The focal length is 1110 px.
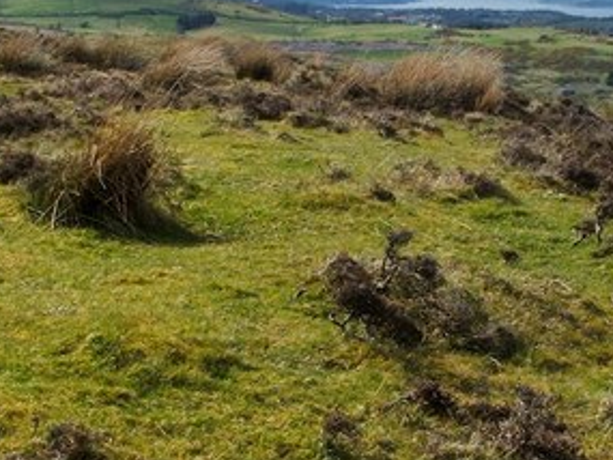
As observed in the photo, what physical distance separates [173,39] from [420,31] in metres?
50.0

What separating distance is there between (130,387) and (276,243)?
4.11m

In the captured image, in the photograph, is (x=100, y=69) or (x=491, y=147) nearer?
(x=491, y=147)

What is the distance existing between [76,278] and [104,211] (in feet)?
6.68

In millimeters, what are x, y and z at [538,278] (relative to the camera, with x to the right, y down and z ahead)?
(2414, 502, 11405)

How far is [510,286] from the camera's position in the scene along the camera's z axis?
10.7 metres

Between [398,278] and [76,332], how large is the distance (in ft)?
9.98

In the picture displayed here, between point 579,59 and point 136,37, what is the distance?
34.9 meters

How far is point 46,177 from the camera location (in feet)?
41.4

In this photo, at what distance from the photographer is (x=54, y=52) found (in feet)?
89.8

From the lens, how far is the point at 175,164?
14.3 meters

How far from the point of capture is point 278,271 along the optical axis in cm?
1063

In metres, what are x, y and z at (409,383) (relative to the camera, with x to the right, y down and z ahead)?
(0.79, 1.17, 8.40)

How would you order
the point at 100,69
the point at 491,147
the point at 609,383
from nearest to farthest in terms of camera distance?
the point at 609,383
the point at 491,147
the point at 100,69

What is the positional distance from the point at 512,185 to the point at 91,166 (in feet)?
21.9

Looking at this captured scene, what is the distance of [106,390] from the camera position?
780cm

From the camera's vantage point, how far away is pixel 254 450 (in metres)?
7.18

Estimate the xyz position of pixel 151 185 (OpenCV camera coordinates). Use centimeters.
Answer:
(-171, -49, 1253)

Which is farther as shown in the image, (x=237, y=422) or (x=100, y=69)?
(x=100, y=69)

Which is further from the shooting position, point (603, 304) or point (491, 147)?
point (491, 147)

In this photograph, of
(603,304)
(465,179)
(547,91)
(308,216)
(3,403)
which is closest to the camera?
(3,403)

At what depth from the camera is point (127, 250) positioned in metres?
11.3

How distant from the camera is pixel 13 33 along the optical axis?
99.2 feet
